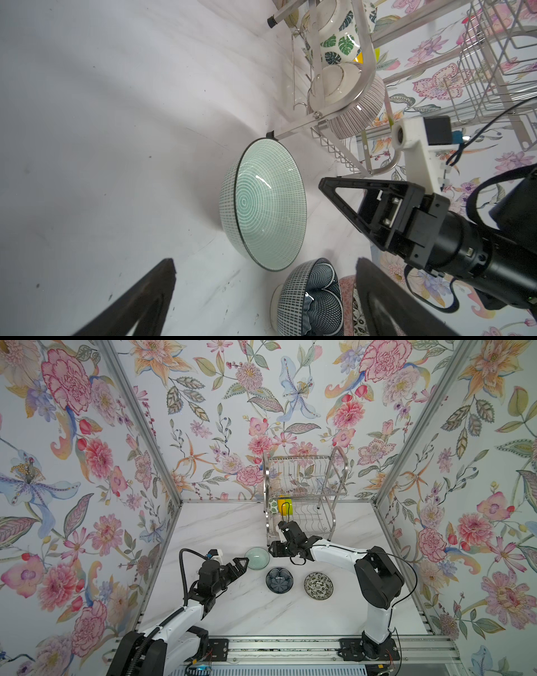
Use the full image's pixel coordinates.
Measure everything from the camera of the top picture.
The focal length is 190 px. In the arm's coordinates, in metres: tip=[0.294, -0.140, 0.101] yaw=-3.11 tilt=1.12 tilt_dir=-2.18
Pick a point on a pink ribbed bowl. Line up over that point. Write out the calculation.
Pink ribbed bowl: at (359, 116)
Going straight down, the gripper lands at: (172, 260)
Offset right in the image ~ 0.169 m
Offset up in the image ~ 0.157 m
Image right, in the arm's axes = (cos(yaw), sin(yaw)) = (cos(-3.11), sin(-3.11)) = (-1.000, -0.032)
Image up, in the arm's axes = (-sin(yaw), cos(yaw)) = (0.032, -1.000)
Move = offset right * image right + offset up * image up = 0.169 * (-1.000, -0.032) + 0.157 * (0.032, -1.000) = (-0.164, -0.162) m
Target = tip + move = (0.294, -0.140) + (-0.164, -0.162) = (0.130, -0.302) m
Length of the move = sqrt((-0.164)**2 + (-0.162)**2) = 0.231 m
Lined up before moving (within 0.02 m)? 0.231 >= 0.02, so no
